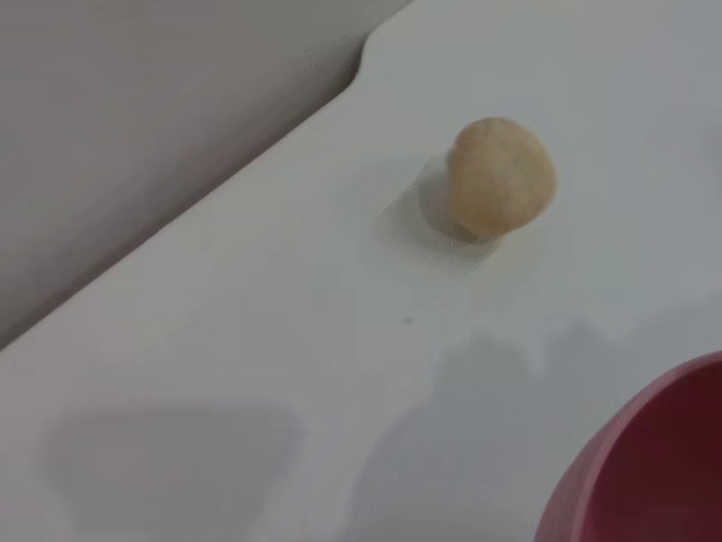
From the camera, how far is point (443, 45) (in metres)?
0.462

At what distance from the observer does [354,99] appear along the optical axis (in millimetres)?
430

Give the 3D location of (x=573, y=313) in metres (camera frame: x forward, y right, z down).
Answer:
(0.356, 0.114, 0.020)

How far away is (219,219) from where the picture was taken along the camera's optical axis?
0.375m

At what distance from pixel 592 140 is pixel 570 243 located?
3.22 inches

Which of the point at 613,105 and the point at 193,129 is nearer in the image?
the point at 193,129

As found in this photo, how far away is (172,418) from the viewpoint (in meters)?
0.314

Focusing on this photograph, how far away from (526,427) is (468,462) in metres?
0.033

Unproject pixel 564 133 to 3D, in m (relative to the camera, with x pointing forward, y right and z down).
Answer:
(0.425, 0.130, -0.086)

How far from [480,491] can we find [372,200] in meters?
0.168

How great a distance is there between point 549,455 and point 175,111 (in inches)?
9.92

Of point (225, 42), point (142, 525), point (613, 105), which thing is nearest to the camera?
point (142, 525)

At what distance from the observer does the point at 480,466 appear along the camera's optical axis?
0.310m

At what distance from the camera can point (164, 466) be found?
302 mm

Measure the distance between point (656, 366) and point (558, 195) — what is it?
4.36 inches

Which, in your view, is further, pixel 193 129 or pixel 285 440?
pixel 193 129

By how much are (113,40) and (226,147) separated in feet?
0.383

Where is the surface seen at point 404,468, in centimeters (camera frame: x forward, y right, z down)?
(30.8, 2.3, 8.7)

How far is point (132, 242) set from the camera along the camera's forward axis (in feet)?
1.297

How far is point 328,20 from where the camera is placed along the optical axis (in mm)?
421

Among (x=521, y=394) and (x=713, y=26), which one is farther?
(x=713, y=26)

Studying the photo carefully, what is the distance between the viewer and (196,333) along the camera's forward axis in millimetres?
338

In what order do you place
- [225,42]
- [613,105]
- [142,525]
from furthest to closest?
[613,105], [225,42], [142,525]
